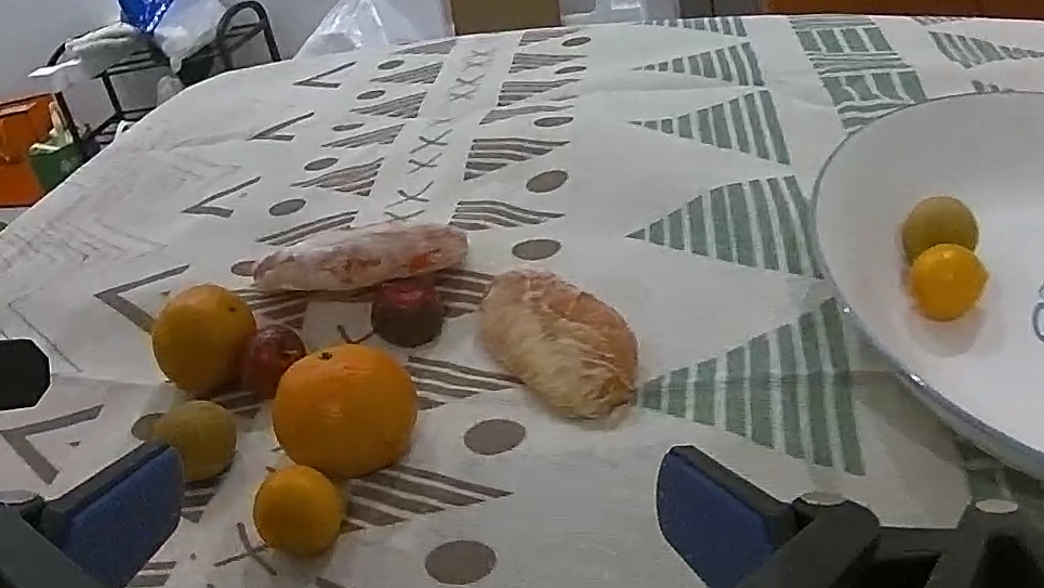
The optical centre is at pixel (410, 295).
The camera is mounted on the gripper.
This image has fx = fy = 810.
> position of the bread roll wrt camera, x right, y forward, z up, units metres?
(0.044, 0.249, -0.026)
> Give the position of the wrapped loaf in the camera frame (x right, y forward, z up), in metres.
(-0.020, 0.284, 0.001)
